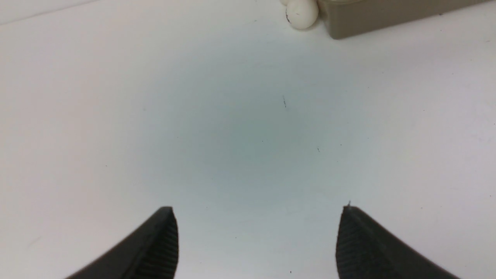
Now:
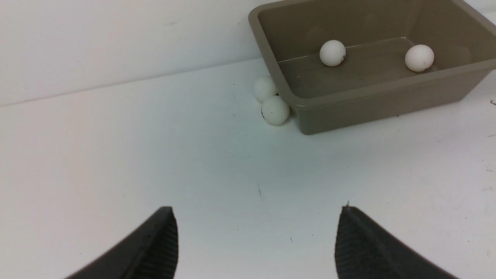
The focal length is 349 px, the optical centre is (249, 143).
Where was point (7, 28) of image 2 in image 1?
out of view
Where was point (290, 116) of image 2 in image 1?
[318, 18]
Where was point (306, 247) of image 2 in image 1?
[334, 156]
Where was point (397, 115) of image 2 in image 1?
[441, 14]
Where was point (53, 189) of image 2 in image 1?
[73, 103]
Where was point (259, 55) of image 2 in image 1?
out of view
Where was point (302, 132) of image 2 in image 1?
[332, 37]
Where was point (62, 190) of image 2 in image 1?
[82, 104]
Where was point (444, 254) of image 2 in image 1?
[484, 161]
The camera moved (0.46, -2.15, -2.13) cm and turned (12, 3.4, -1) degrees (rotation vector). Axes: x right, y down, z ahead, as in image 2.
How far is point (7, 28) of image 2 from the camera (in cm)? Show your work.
Same point in image 1: out of view, so can't triangulate
Estimated depth ≈ 46.0 cm
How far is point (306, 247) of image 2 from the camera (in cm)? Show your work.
Same point in image 1: (334, 156)
Lens distortion: small
Corrected for the turn = (334, 156) rotated by (-12, -3.4, 1) degrees = (314, 232)
Shift in y = 232 - 247 = -15 px
Pixels from centre = 232 - 143 = 89 px
Depth = (focal length · move down - pixels from centre · move ahead) / shift = (349 · (-2.15) - 89 · (-2.13)) / (-15) = (-750.35 - (-189.57)) / (-15) = -560.78 / (-15) = 37.4 cm
